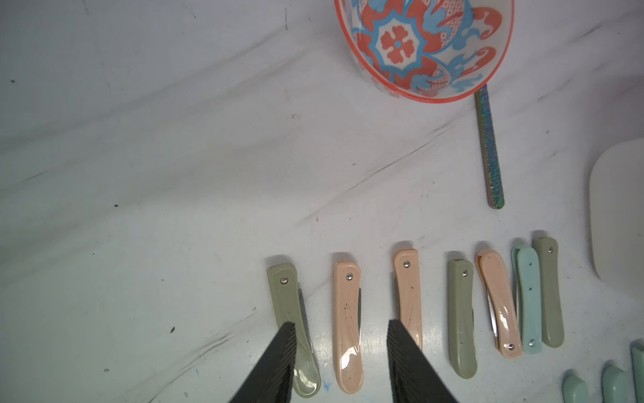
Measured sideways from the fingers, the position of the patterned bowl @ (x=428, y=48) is 7.8 centimeters to the right.
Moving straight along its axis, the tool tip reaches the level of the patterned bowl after 15.7 centimeters.
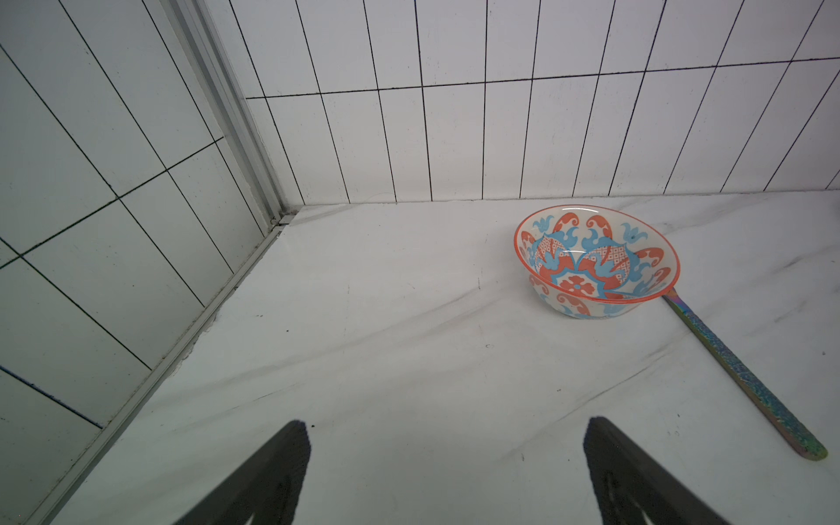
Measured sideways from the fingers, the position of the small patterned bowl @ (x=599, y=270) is 15.4 centimeters to the right.
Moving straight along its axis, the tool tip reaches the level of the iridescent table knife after 6.1 centimeters.
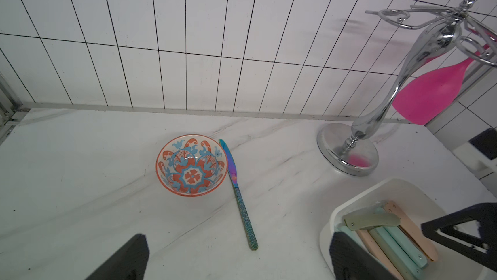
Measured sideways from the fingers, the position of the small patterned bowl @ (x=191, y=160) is 7.8 centimeters to the left.
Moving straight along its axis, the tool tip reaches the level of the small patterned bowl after 25.7 centimeters.
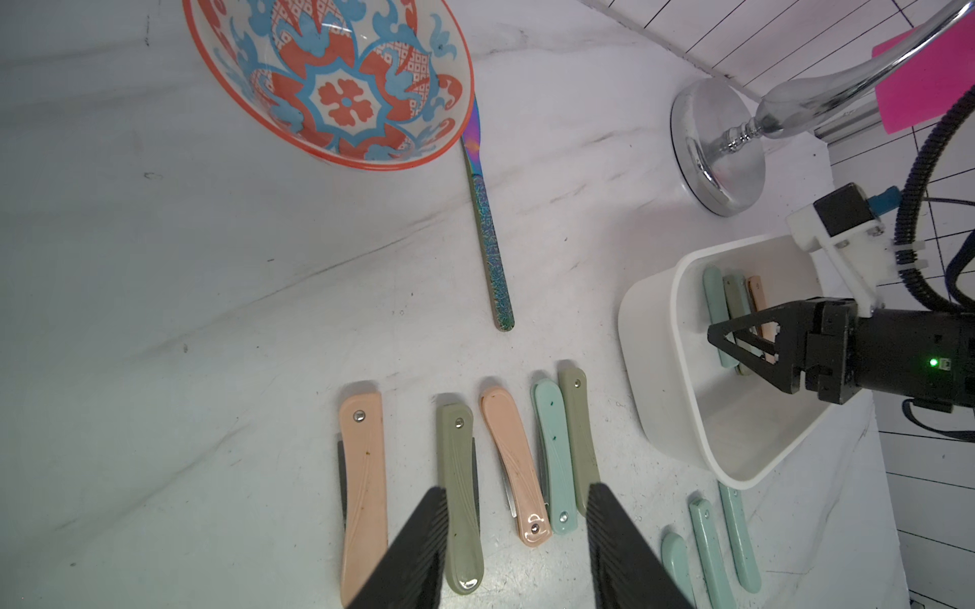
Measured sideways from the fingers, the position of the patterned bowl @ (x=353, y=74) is 9.0 centimeters to the left.
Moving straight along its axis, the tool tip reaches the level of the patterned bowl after 17.8 centimeters.
